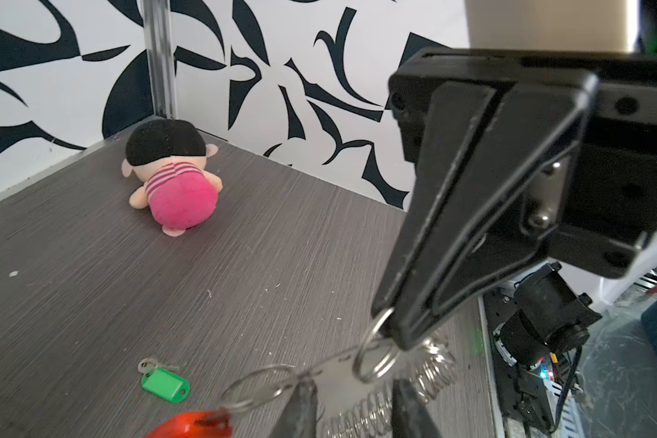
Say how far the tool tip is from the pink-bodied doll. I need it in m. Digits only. 0.440
